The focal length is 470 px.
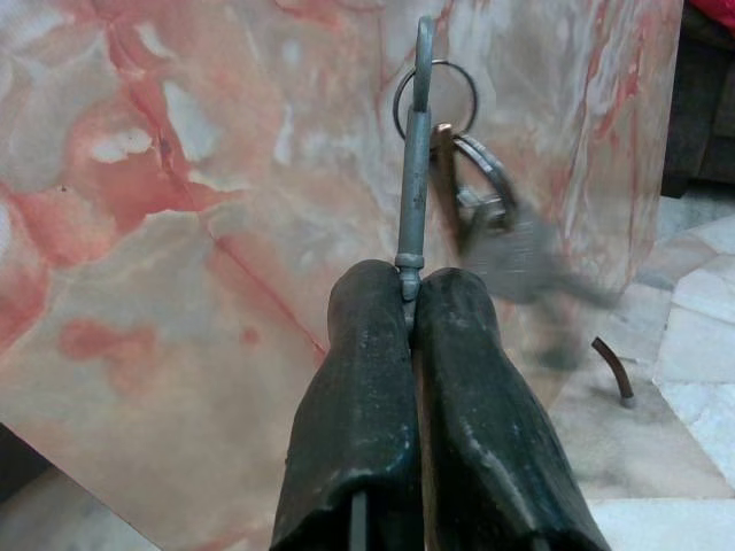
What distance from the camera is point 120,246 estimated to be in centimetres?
19.9

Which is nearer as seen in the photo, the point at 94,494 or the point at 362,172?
the point at 94,494

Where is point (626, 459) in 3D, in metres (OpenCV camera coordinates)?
(0.460, 0.333, 0.814)

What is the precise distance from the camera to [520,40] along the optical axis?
37.0 cm

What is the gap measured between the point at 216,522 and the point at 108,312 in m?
0.156

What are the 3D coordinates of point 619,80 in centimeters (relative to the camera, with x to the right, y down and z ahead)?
(29.6, -22.5, 54.0)

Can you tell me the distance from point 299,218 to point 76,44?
125mm

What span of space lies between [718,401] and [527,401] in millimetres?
1031

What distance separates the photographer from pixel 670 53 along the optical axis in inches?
25.65

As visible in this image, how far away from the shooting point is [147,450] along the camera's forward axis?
0.768 ft

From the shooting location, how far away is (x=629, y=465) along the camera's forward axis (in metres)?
0.805

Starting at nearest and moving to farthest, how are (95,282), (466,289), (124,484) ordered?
(466,289) → (95,282) → (124,484)

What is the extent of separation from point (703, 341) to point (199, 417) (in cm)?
104.2

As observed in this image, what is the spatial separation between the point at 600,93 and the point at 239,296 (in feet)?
1.536

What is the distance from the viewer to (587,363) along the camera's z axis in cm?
96.0

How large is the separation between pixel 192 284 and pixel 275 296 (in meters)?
0.050

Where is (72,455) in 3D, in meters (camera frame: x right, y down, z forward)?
(-0.134, 0.083, 0.209)

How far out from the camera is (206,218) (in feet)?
0.729

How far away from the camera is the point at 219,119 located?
0.214 meters

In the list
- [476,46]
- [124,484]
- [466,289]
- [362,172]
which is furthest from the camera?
[476,46]

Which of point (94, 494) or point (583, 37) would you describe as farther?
point (583, 37)

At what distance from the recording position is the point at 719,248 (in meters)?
1.109

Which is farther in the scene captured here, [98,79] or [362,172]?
[362,172]
